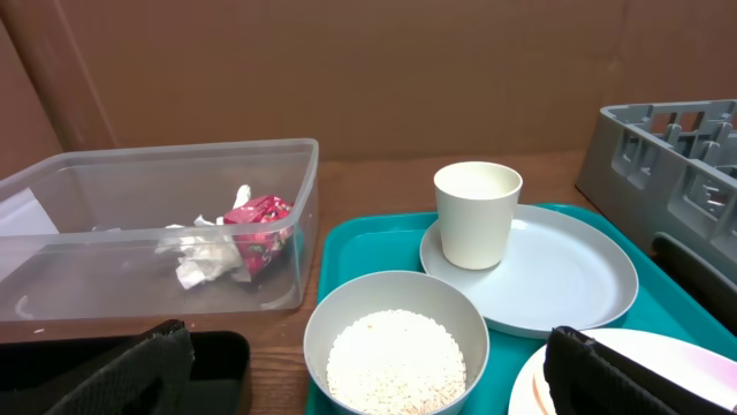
### After giving the photo a quarter turn to the left, is the gripper below or above the white cup?
Below

### Measuring the white cup's sideways offset from the gripper along the camera's right-to-left axis, is it negative or positive?
Negative

### If this photo were rotated 180 degrees, which side would the black tray located at (35, 362) be on, right or left?
Right

